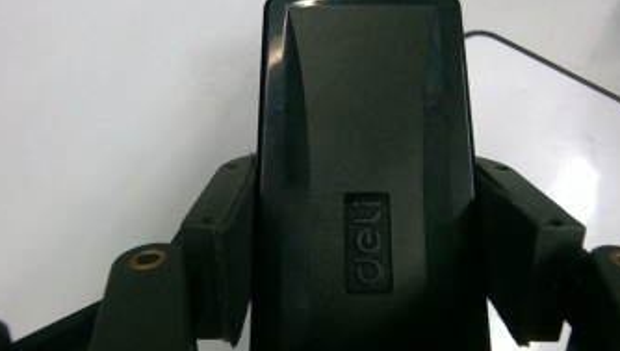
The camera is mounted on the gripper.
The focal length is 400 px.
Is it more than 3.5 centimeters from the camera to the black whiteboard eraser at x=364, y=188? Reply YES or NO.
YES.

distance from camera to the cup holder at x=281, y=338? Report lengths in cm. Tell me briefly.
I can't spot any cup holder.

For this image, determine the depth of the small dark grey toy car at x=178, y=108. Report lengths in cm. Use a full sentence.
I'd need a view that shows the small dark grey toy car, and this one doesn't.

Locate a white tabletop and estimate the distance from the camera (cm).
x=101, y=95, 22.2 centimeters

